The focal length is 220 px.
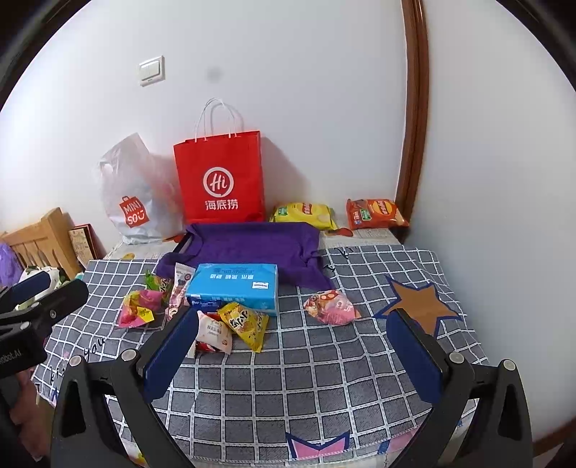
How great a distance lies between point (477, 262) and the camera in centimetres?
39.2

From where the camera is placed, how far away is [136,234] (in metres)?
0.558

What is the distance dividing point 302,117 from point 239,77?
221 millimetres

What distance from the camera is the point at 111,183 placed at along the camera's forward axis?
440mm

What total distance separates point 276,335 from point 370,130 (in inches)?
24.40

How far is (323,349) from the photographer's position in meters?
0.315

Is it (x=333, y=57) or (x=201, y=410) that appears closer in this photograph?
(x=201, y=410)

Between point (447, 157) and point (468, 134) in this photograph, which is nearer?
point (468, 134)

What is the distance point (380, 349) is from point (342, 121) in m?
0.595

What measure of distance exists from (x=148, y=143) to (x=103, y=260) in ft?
1.261

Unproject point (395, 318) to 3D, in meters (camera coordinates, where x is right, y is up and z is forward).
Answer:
(0.049, -0.035, 0.094)

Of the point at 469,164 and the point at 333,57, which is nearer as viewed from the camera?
the point at 469,164

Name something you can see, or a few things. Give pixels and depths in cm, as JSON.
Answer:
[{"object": "blue box", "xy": [234, 286], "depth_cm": 35.5}]

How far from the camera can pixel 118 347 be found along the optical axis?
27.2cm

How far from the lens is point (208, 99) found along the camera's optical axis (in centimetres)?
49.9

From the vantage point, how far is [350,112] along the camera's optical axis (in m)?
0.556

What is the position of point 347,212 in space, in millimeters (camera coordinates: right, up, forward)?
(177, 105, 694)

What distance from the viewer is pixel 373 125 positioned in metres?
0.581
